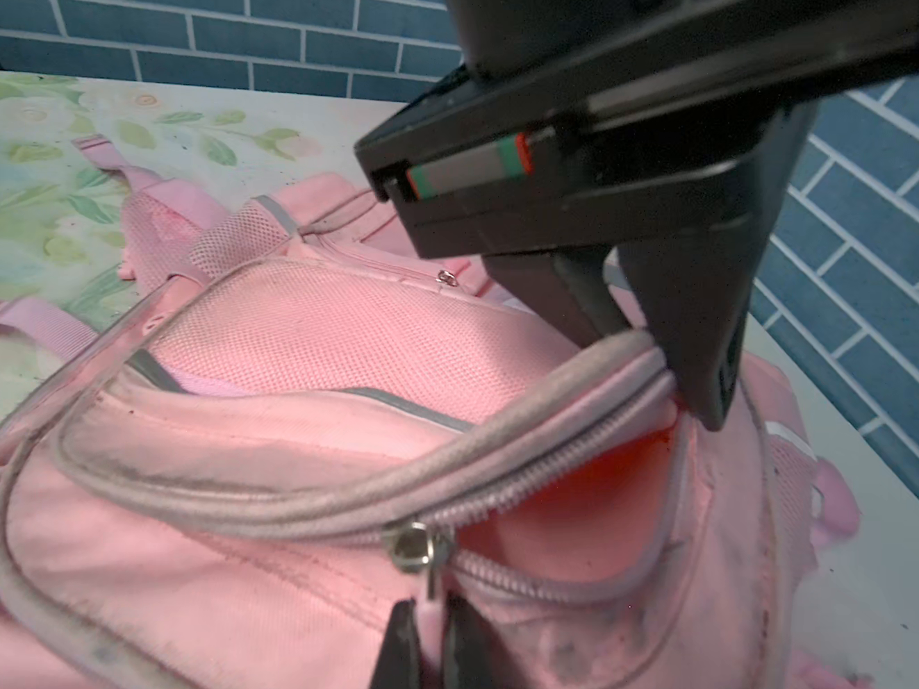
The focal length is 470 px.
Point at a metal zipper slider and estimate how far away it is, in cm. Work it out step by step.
Position in the image: (421, 547)
Edge pixels: (385, 547), (443, 566)
Span in the image = √((443 - 385)² + (566 - 547)²) = 61 px
Real span ≈ 1.2 cm
Distance from the camera = focal length × real span / span in the image = 470 × 1.2 / 61 = 9.2 cm
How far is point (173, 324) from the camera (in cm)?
18.9
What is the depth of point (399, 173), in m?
0.103
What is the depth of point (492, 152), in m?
0.083
